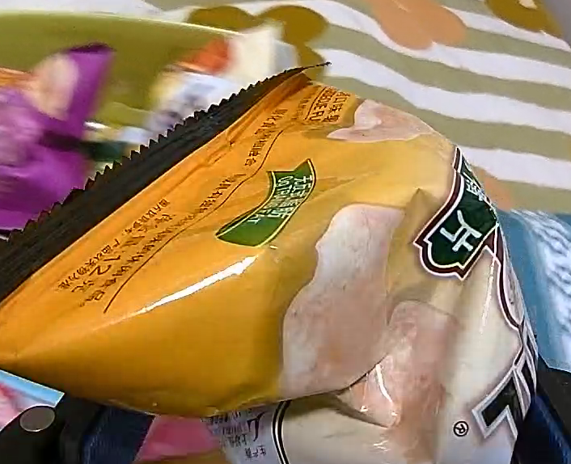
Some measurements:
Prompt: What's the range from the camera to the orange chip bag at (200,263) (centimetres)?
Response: About 6.7 cm

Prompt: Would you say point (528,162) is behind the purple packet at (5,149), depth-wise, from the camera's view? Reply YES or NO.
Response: YES

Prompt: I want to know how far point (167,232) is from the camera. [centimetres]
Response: About 7.5 cm

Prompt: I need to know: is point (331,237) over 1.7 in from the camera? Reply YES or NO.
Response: YES

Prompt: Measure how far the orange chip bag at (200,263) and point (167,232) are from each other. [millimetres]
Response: About 11 mm

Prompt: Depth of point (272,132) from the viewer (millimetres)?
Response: About 94 mm

